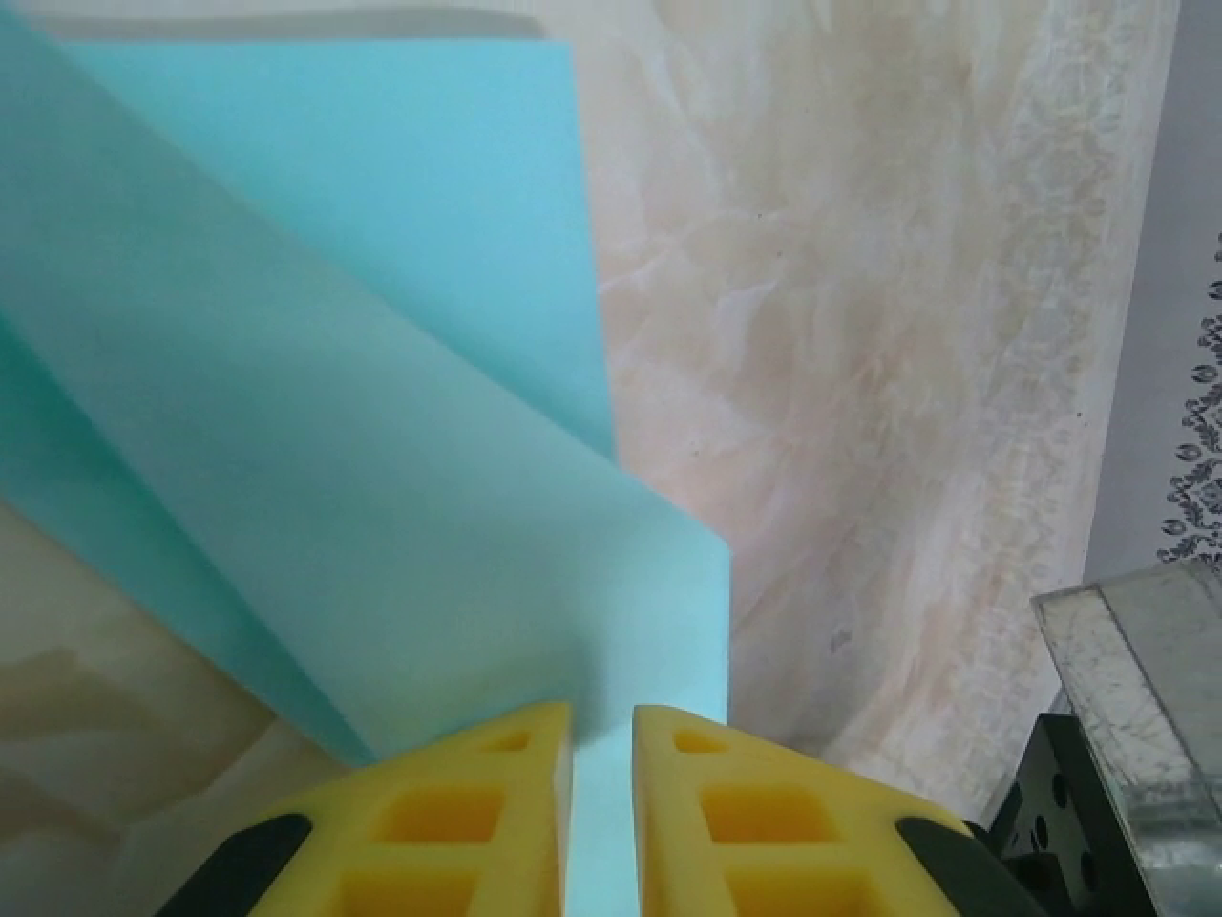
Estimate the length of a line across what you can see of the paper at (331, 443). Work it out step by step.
Actual size ≈ 3.1 cm
Edge pixels: (230, 582), (416, 328)
Size in the image = √((416 − 230)² + (582 − 328)²) = 315 px
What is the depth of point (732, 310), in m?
0.13
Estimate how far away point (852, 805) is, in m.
0.07
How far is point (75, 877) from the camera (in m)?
0.07
